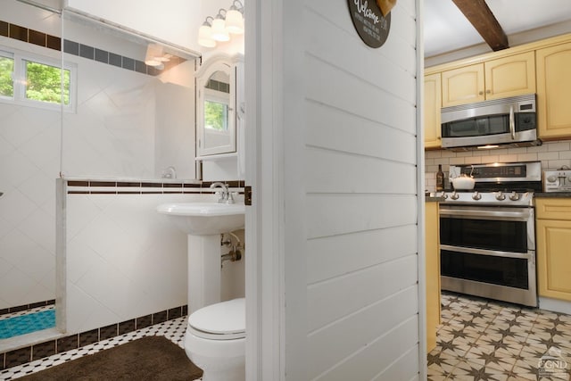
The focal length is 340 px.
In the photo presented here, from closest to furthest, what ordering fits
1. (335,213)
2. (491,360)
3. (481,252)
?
(335,213), (491,360), (481,252)

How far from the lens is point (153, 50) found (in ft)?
8.64

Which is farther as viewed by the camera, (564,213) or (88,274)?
(564,213)

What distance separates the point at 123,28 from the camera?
2.39 metres

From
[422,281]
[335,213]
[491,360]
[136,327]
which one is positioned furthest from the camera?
[136,327]

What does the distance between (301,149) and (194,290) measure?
1.61m

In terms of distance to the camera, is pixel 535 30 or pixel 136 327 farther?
pixel 535 30

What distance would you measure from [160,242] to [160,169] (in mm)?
573

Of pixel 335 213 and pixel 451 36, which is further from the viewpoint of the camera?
pixel 451 36

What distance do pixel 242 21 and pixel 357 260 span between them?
6.63ft

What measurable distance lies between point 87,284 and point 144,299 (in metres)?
0.42

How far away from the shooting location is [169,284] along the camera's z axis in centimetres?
260

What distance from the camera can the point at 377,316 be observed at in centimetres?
126

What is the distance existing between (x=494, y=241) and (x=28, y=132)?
3979 mm

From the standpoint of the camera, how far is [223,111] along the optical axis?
2461 millimetres

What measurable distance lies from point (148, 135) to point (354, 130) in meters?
2.03

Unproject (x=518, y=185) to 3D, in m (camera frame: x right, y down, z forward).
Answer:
(2.26, -0.05, 3.28)

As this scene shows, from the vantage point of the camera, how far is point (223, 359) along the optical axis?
1357mm

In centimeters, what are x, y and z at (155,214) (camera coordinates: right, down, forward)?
(-97, 18, 253)

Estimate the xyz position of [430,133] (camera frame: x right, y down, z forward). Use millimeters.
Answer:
(1561, -615, 3643)

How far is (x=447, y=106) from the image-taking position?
3523 mm

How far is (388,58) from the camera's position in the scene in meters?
1.37

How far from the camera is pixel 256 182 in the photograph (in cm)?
93
